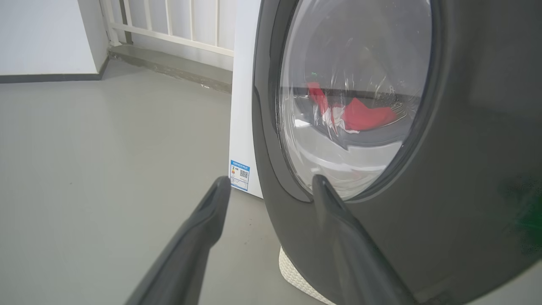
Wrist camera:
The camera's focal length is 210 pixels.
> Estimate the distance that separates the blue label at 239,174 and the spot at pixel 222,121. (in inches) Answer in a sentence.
The straight-line distance between the blue label at 239,174 and the spot at pixel 222,121 is 20.9 in.
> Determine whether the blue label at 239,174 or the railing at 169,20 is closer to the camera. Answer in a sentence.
In this photo, of the blue label at 239,174 and the railing at 169,20, the one closer to the camera is the blue label.
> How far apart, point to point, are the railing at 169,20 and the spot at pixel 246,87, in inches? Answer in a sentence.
The spot at pixel 246,87 lies at a distance from the railing at 169,20 of about 48.9 in.
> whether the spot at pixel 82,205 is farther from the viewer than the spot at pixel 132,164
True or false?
false
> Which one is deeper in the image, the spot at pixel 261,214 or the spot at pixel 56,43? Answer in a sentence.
Between the spot at pixel 56,43 and the spot at pixel 261,214, the more distant from the lens is the spot at pixel 56,43.
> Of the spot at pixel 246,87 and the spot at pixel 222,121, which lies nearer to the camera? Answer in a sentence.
Between the spot at pixel 246,87 and the spot at pixel 222,121, the one closer to the camera is the spot at pixel 246,87.
